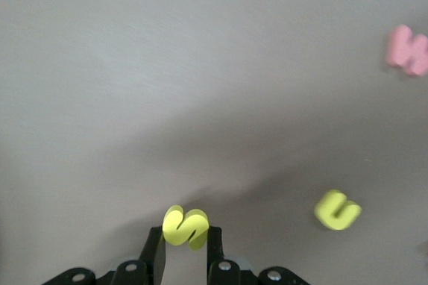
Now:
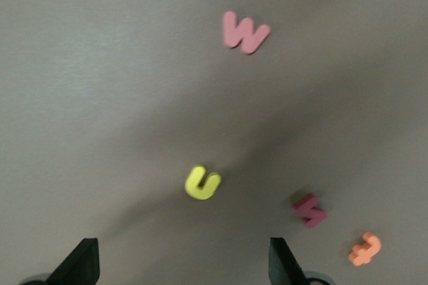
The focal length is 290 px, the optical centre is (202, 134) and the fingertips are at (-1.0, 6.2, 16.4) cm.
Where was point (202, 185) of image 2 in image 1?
[337, 213]
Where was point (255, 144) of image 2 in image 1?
[402, 176]
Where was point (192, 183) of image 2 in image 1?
[326, 210]
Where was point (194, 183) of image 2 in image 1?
[329, 210]
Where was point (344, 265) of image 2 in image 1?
out of view
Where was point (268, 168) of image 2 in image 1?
[412, 206]
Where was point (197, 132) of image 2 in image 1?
[339, 154]
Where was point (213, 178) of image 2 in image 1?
[351, 208]
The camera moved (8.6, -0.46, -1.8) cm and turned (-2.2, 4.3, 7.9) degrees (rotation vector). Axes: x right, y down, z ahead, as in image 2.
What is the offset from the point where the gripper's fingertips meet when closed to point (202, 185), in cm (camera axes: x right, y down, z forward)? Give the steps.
In image 1: (337, 213)
Lens distortion: small
Without the rotation = (337, 213) rotated by (2.2, -4.3, -7.9) degrees = (319, 182)
Parallax in x = 319 - 202 = 117 px
Pixels from centre = 319 - 202 = 117 px
Depth = (focal length · move right - pixels from centre · move ahead) / parallax = (290 · 8.6 - 117 · (-1.8)) / 117 = (2494 - (-210.6)) / 117 = 2704.6 / 117 = 23.1 cm
Right of the camera = (x - centre x) · depth / focal length = (202 - 202) · 23.1 / 290 = 0.0 cm
Down from the camera = (y - centre y) · depth / focal length = (185 - 134) · 23.1 / 290 = 4.1 cm
From the fingertips = (right, down, depth) - fingertips = (0.0, 4.1, 23.1) - (-1.0, 6.2, 16.4) = (1.0, -2.1, 6.7) cm
Between the fingers? no
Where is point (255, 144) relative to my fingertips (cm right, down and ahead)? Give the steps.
In image 1: (402, 176)
Lens distortion: small
Without the rotation = (402, 176) rotated by (2.2, -4.3, -7.9) degrees = (374, 138)
Parallax in x = 374 - 255 = 119 px
Pixels from centre = 374 - 202 = 172 px
Depth = (focal length · move right - pixels from centre · move ahead) / parallax = (290 · 8.6 - 172 · (-1.8)) / 119 = (2494 - (-309.6)) / 119 = 2803.6 / 119 = 23.6 cm
Right of the camera = (x - centre x) · depth / focal length = (255 - 202) · 23.6 / 290 = 4.3 cm
Down from the camera = (y - centre y) · depth / focal length = (144 - 134) · 23.6 / 290 = 0.8 cm
From the fingertips = (right, down, depth) - fingertips = (4.3, 0.8, 23.6) - (-1.0, 6.2, 16.4) = (5.3, -5.4, 7.2) cm
Between the fingers? no
